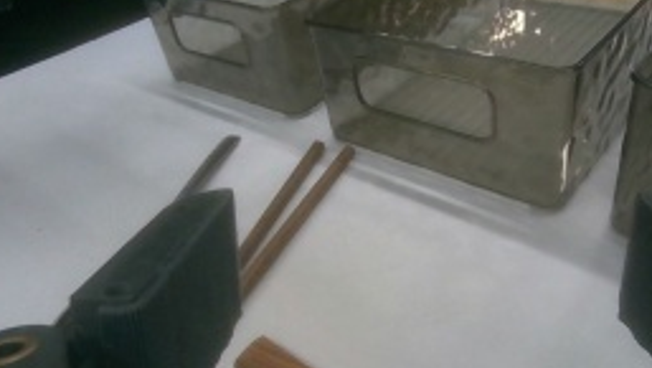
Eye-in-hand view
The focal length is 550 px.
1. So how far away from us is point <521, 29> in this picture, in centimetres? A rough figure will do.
42 centimetres
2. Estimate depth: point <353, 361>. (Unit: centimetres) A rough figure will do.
21 centimetres
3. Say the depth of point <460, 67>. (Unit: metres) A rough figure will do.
0.24 metres
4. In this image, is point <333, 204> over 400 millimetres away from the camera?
nope
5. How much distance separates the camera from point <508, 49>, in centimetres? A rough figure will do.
40 centimetres
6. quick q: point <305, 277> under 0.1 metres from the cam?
nope
